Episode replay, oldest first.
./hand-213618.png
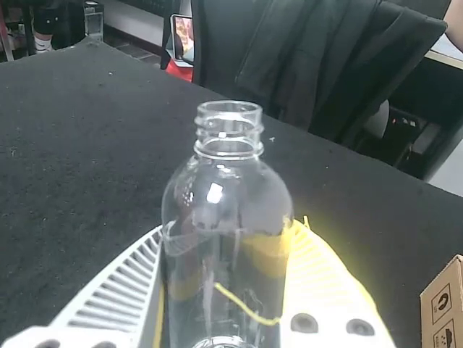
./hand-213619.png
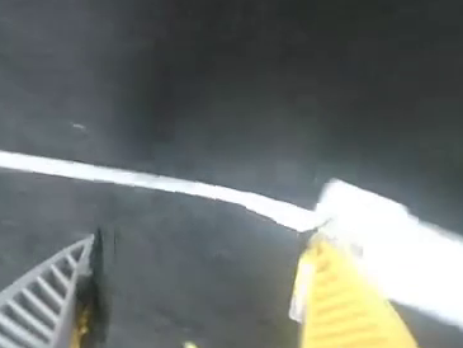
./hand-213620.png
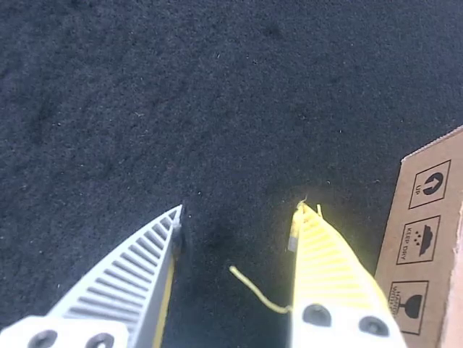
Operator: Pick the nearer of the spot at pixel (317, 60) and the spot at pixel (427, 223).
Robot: the spot at pixel (427, 223)
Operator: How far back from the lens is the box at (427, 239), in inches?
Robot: 5.7 inches
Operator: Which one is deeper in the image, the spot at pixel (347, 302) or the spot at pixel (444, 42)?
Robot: the spot at pixel (444, 42)
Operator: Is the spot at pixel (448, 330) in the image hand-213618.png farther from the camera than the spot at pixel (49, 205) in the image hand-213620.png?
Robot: yes
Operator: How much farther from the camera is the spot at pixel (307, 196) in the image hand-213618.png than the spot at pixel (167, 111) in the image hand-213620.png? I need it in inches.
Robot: 7.5 inches
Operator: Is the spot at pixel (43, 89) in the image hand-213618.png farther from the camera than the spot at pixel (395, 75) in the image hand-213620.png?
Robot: yes
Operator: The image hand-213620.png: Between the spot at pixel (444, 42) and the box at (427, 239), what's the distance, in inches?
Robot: 7.2 inches
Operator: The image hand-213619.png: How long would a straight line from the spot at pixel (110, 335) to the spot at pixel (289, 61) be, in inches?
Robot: 3.7 inches
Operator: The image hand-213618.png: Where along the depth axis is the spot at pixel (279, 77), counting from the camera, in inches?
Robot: 23.9 inches
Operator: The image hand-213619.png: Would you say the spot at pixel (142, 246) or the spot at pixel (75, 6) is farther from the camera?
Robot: the spot at pixel (142, 246)
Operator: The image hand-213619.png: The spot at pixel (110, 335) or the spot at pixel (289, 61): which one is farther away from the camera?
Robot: the spot at pixel (110, 335)
